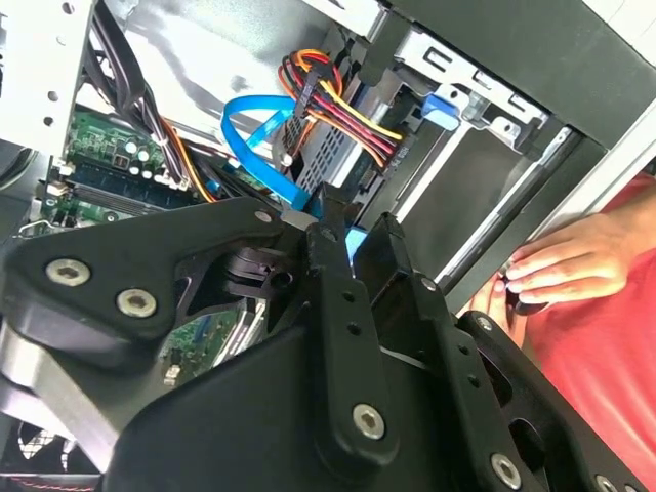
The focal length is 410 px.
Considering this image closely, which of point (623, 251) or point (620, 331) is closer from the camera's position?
point (623, 251)

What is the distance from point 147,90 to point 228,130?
0.317 feet

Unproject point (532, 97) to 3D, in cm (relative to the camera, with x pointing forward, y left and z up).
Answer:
(16.9, -8.7, 6.1)

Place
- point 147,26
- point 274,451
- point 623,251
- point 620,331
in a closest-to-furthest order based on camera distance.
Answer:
point 274,451
point 147,26
point 623,251
point 620,331

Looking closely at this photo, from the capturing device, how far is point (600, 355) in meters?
0.627

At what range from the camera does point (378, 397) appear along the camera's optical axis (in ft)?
0.230

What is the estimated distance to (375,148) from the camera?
0.188 meters

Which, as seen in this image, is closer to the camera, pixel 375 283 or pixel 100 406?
pixel 100 406

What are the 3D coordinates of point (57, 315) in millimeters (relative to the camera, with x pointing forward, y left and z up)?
(64, 43, -11)

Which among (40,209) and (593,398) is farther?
(593,398)

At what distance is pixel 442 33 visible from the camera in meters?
0.147

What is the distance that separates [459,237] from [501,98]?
8.9cm

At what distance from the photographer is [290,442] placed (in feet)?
0.210

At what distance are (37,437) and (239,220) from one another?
33.7 centimetres

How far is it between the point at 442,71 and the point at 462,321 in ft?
0.326

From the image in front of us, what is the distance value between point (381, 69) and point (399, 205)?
79mm

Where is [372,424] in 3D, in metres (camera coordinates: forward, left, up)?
(0.065, -0.007, -0.029)

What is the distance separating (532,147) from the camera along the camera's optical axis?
19.1cm

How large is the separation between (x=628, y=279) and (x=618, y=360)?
125 millimetres

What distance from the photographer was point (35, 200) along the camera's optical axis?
325 mm

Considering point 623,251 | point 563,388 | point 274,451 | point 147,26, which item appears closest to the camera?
point 274,451

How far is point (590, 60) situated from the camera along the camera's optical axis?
0.165 m

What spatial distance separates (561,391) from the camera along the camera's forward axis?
67.8 cm
